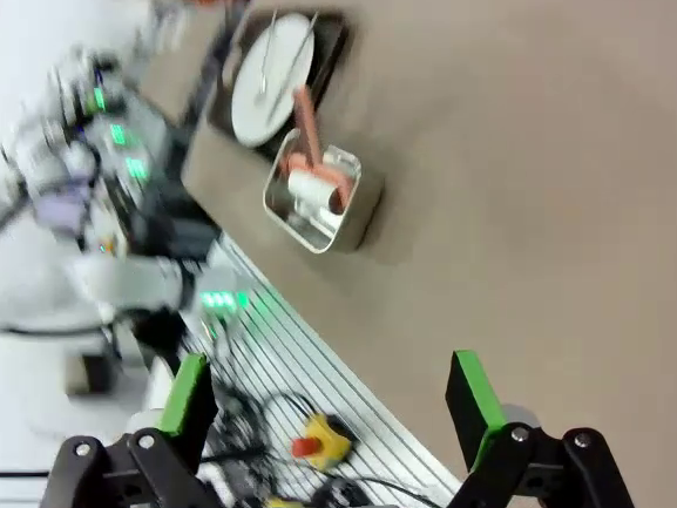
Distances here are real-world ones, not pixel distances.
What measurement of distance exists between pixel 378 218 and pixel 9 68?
450.3 cm

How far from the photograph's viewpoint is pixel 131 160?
183.7 centimetres

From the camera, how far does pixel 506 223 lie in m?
0.401

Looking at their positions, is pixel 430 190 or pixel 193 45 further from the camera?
pixel 193 45

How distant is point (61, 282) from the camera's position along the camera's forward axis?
0.753 m

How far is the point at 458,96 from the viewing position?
0.456 metres

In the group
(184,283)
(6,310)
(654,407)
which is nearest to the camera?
(654,407)

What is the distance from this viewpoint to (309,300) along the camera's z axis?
60.4cm

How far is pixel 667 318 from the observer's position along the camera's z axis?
0.904ft

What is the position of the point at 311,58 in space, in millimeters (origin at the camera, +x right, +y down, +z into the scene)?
(-44, -318, 641)

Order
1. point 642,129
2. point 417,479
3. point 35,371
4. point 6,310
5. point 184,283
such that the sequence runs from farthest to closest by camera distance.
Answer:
1. point 35,371
2. point 184,283
3. point 6,310
4. point 417,479
5. point 642,129

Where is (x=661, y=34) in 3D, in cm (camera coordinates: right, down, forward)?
(30.9, -20.9, 28.1)

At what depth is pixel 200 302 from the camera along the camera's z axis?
0.959 m

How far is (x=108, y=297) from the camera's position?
2.569 feet

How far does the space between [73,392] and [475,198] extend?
3049 mm

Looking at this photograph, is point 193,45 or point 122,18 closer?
point 193,45

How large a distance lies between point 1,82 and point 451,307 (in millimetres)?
4665

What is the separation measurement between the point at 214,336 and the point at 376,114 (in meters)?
0.675

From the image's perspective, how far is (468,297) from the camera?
42.2 centimetres

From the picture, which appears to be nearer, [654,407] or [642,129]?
[654,407]

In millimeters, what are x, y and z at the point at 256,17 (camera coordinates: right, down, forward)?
(-184, -529, 837)

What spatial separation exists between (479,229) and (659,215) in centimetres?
18.6

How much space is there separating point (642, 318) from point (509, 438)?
29.5 cm
